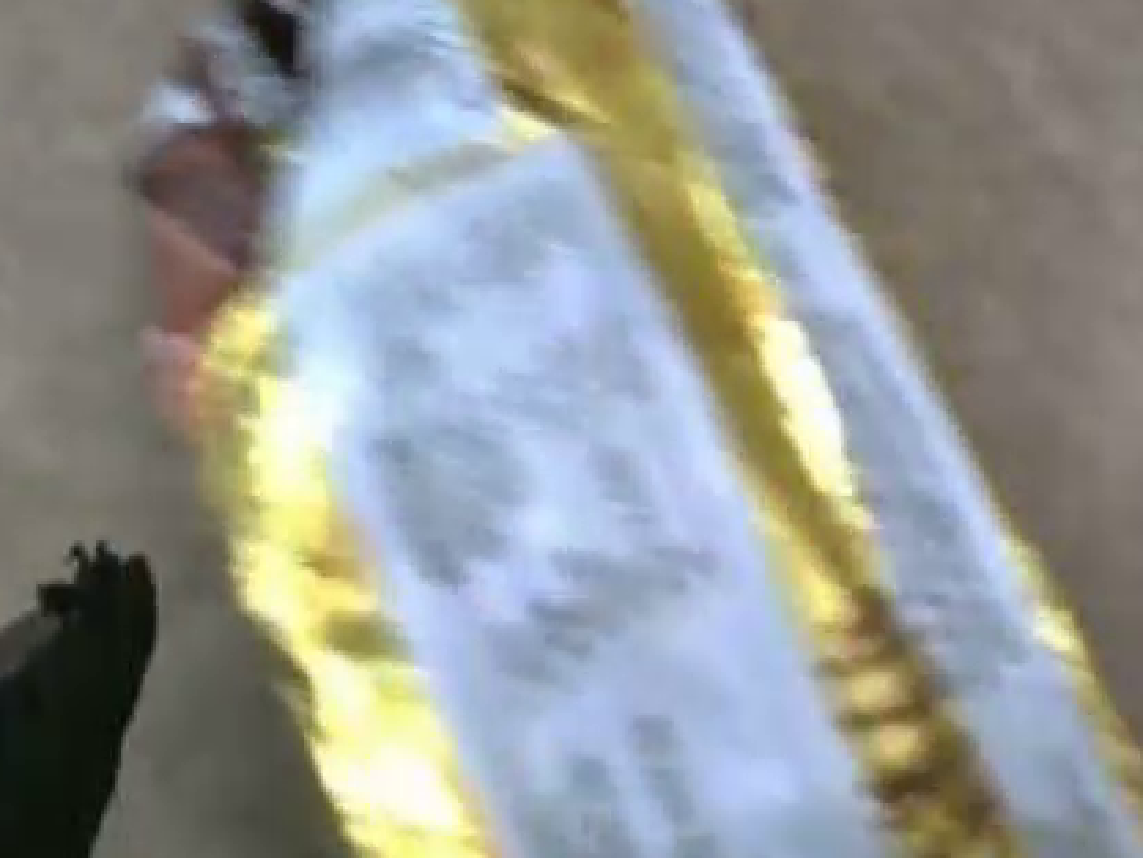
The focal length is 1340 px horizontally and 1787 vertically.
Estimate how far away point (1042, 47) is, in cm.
15.0
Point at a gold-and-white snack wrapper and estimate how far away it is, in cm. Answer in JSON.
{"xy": [645, 801], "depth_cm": 11.7}
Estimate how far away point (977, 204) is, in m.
0.15
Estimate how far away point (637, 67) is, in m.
0.13
